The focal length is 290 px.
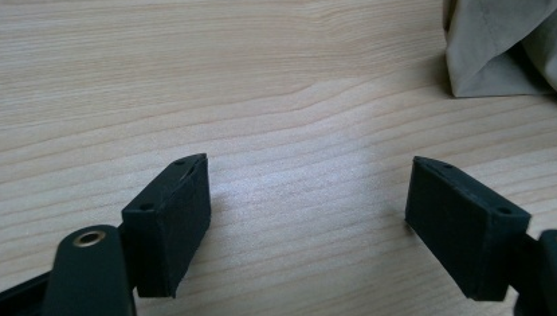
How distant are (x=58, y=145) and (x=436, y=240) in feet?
0.575

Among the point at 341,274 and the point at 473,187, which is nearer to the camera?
the point at 473,187

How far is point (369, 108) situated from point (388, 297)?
0.101 metres

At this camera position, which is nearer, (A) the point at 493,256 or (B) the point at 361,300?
(A) the point at 493,256

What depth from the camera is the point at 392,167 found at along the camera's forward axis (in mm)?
155

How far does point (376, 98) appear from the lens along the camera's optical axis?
17.5 centimetres

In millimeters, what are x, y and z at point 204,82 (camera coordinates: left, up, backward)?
(44, 45, -173)

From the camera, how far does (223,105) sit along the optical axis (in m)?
0.166

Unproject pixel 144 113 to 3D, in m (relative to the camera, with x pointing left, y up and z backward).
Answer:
(0.074, 0.024, -0.161)

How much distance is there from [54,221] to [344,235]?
0.133 metres

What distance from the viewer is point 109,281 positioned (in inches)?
2.04

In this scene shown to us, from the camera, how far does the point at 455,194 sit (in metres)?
0.079

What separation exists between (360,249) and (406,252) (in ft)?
0.071

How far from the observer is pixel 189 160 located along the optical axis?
9.3cm

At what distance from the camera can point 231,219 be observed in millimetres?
138

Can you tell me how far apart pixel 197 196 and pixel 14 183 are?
0.367ft

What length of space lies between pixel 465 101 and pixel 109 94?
211mm

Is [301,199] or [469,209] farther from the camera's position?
[301,199]

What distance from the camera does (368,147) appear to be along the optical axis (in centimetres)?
16.0

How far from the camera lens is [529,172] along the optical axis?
0.158 metres

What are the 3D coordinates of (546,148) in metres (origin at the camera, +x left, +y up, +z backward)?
(-0.155, 0.005, -0.165)
